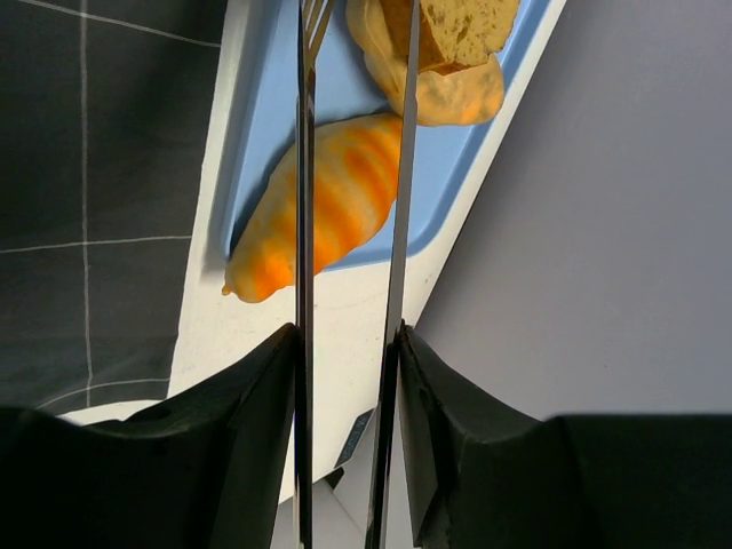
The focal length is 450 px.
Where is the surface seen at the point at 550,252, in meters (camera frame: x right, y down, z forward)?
(0.182, -0.029, 0.440)

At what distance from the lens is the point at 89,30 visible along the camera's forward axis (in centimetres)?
16.5

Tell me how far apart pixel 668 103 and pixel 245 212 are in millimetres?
337

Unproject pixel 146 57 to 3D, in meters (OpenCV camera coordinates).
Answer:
(-0.091, -0.092, 0.183)

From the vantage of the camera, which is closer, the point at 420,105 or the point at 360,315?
the point at 420,105

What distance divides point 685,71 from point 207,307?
0.39 metres

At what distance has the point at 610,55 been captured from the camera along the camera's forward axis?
1.227ft

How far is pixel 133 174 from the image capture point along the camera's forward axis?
20.6 cm

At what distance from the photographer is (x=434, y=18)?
0.20m

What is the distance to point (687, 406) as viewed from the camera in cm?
36.2

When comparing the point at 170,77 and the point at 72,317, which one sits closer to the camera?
the point at 170,77

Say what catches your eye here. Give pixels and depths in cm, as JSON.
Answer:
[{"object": "bread", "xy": [463, 28], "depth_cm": 21.4}]

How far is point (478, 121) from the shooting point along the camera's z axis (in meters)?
0.30

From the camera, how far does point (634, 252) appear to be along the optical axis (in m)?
0.38

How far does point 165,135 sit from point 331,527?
1.925 feet

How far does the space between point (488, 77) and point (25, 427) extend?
0.30 m

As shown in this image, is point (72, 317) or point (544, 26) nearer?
point (72, 317)

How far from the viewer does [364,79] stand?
0.27 meters
